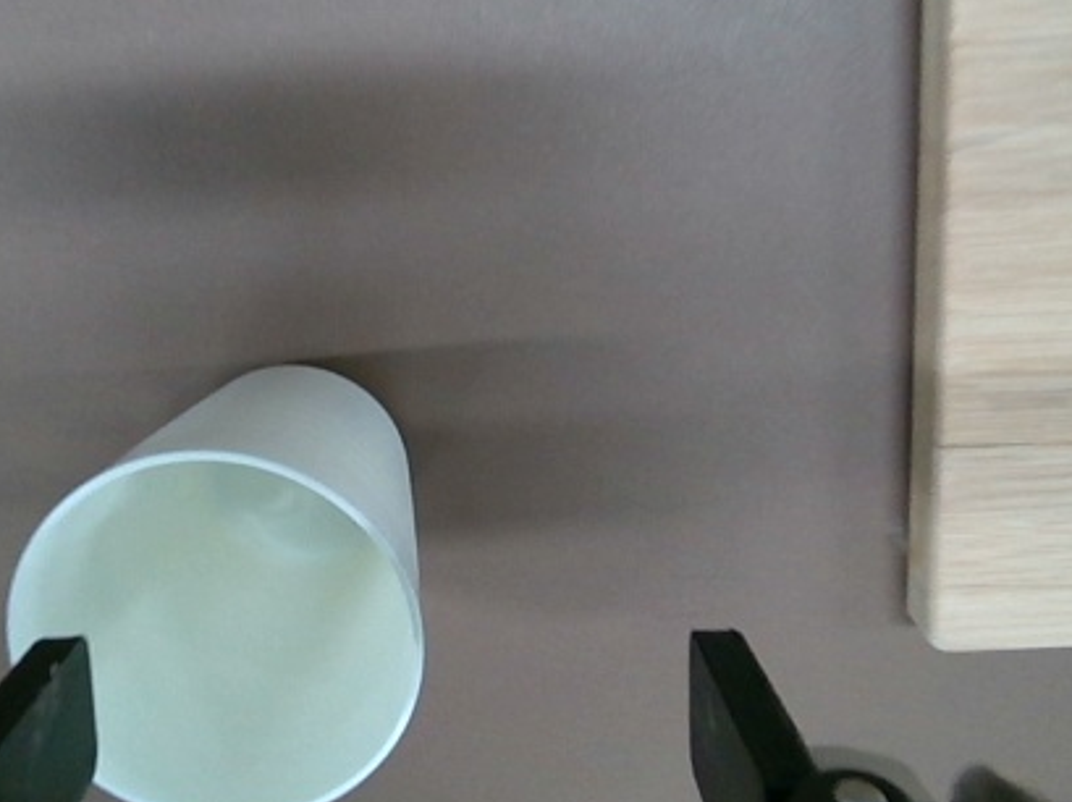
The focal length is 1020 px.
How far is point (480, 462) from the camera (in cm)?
25.8
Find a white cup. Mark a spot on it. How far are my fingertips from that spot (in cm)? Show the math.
Where the fingertips would meet: at (389, 648), depth ≈ 16.4 cm
White cup: at (231, 570), depth ≈ 24.1 cm
Forward = object depth - fingertip depth = 24.1 - 16.4 = 7.7 cm
Right of the fingertips ≈ -4.3 cm
Down from the fingertips ≈ 1.0 cm
Straight-line distance = √(forward² + right² + down²) = √(7.7² + (-4.3)² + 1.0²) = 8.9 cm
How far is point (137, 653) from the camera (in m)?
0.202
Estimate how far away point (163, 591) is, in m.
0.217
